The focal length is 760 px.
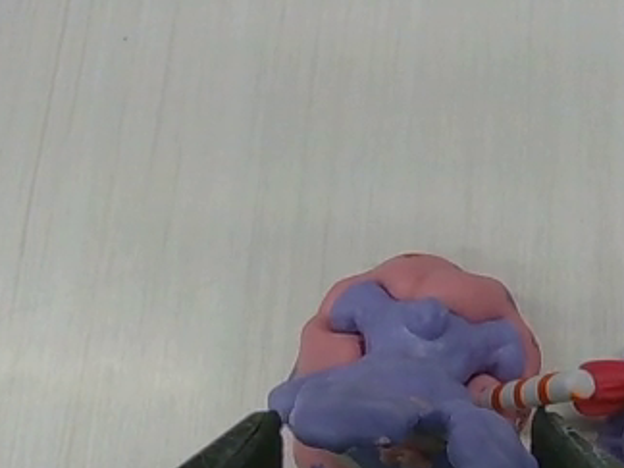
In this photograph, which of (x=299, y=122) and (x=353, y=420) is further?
(x=299, y=122)

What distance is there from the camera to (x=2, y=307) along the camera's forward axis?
0.222 m

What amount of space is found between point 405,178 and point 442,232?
1.9 centimetres

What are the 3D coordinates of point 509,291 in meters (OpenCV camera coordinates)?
(0.051, 0.015, 0.191)

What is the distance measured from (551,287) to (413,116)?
6.2 centimetres

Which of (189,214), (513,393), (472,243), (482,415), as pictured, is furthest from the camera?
(189,214)

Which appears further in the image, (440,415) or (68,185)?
(68,185)

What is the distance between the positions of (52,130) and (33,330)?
6.0 centimetres

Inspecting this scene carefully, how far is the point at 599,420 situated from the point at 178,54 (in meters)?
0.159

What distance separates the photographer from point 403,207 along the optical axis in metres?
0.205

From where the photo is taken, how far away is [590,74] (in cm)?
20.6

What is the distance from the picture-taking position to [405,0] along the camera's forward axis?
226 mm

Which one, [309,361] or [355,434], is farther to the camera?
[309,361]

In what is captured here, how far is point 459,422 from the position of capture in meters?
0.113

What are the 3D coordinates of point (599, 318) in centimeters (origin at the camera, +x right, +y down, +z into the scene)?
(7.3, 2.1, 18.4)

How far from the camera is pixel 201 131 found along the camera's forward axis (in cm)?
22.7

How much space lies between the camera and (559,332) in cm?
18.5

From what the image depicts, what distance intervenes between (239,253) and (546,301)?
0.273 ft

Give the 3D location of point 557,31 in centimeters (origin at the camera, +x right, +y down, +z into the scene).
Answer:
(6.9, -5.7, 21.3)

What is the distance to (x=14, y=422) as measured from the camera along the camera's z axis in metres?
0.210

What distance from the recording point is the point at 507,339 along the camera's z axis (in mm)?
165

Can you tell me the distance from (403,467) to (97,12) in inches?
7.02

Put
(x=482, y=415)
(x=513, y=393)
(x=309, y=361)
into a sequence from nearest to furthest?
(x=482, y=415) → (x=513, y=393) → (x=309, y=361)
